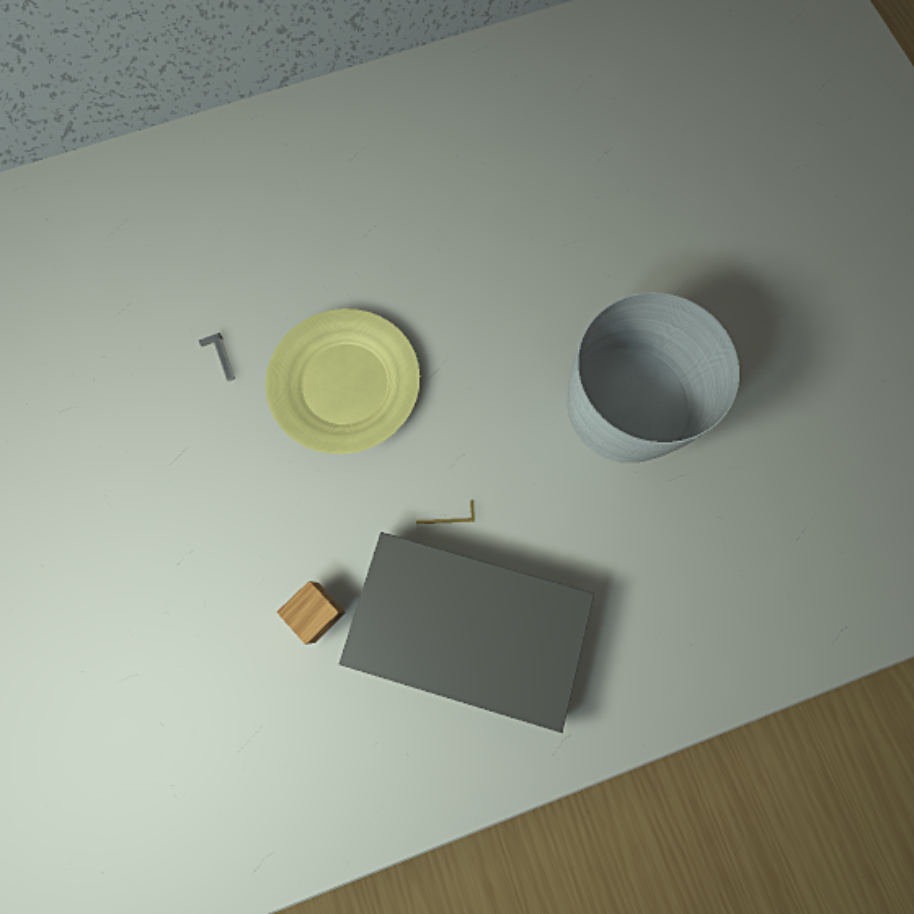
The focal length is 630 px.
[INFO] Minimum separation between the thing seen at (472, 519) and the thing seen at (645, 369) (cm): 11.7 centimetres
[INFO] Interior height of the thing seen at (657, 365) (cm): 9.5 centimetres
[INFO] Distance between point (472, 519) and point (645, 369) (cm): 22.5 centimetres
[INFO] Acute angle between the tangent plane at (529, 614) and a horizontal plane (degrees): 0 degrees
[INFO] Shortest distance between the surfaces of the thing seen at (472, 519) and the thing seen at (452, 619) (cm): 1.9 centimetres
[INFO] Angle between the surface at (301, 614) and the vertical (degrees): 90 degrees
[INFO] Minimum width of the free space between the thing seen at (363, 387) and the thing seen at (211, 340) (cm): 3.7 centimetres
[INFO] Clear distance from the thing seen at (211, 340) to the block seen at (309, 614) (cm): 21.9 centimetres
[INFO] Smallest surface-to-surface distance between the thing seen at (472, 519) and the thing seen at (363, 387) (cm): 8.0 centimetres
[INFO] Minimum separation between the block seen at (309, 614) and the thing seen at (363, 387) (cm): 11.8 centimetres
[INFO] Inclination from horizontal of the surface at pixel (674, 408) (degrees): 0 degrees
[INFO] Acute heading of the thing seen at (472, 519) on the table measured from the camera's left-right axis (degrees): 3 degrees
